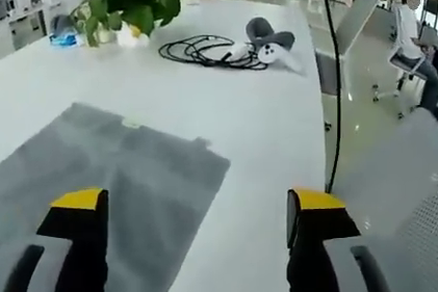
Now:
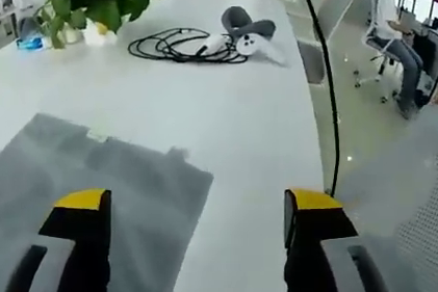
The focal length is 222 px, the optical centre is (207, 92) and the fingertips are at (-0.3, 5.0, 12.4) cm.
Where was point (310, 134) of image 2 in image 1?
[318, 139]
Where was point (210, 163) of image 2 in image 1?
[228, 151]
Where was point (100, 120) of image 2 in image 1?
[133, 111]
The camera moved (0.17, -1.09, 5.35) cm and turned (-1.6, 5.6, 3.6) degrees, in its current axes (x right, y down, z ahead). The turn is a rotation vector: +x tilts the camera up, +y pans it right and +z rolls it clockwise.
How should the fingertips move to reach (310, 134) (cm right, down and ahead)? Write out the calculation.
Match in image 1: (318, 139)
Lens distortion: too large to triangulate
Depth by eye ≈ 31.8 cm
Right of the camera ≈ 16.2 cm
Down from the camera ≈ 6.7 cm
Offset = (right, down, depth) - fingertips = (16.2, 6.7, 31.8) - (-0.3, 5.0, 12.4) = (16.5, 1.7, 19.4) cm
Is that point where the fingertips would close? no
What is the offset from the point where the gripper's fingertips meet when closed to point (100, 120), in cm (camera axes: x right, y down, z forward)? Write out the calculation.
Match in image 1: (133, 111)
Lens distortion: too large to triangulate
Depth by eye ≈ 32.9 cm
Right of the camera ≈ -17.5 cm
Down from the camera ≈ 4.5 cm
Offset = (right, down, depth) - fingertips = (-17.5, 4.5, 32.9) - (-0.3, 5.0, 12.4) = (-17.2, -0.5, 20.5) cm
Is that point where the fingertips would close? no
